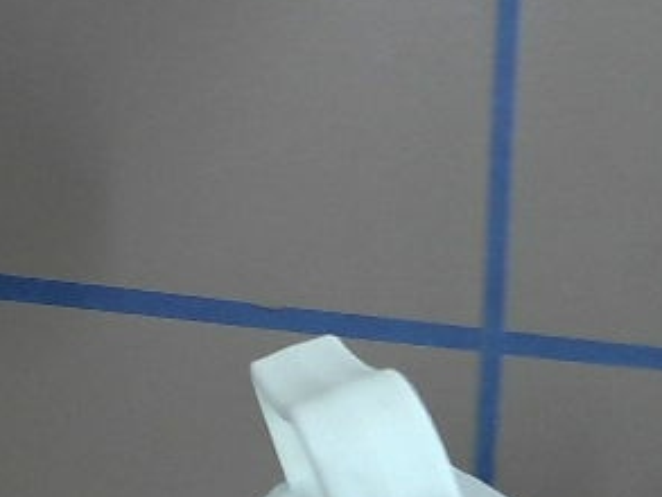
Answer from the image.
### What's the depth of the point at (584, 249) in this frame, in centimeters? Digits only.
46.4

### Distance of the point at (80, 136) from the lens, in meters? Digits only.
0.408

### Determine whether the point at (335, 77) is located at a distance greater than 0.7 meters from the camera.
No

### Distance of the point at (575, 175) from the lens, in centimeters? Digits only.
46.5

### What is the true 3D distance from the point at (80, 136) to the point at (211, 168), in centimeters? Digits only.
5.4

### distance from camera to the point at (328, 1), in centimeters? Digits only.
44.0

